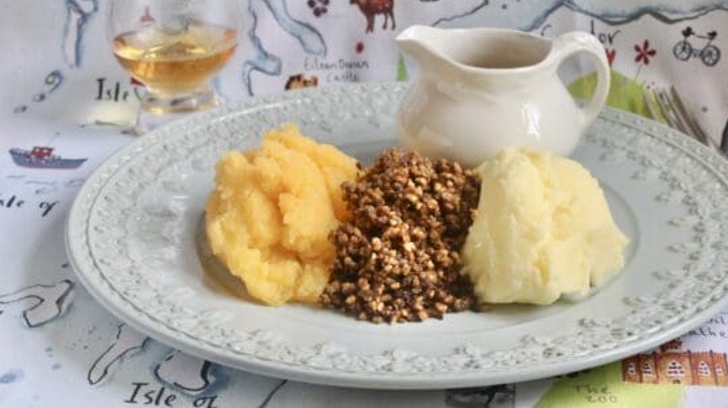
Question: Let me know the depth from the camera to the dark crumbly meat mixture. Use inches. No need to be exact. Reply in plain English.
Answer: The estimated depth of the dark crumbly meat mixture from the camera is 26 inches.

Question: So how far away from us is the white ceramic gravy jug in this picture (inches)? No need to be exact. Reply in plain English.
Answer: As far as I can tell, the white ceramic gravy jug is 29 inches from the camera.

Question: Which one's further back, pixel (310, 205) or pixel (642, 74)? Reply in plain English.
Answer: Of pixel (310, 205) and pixel (642, 74), the more distant from the viewpoint is pixel (642, 74).

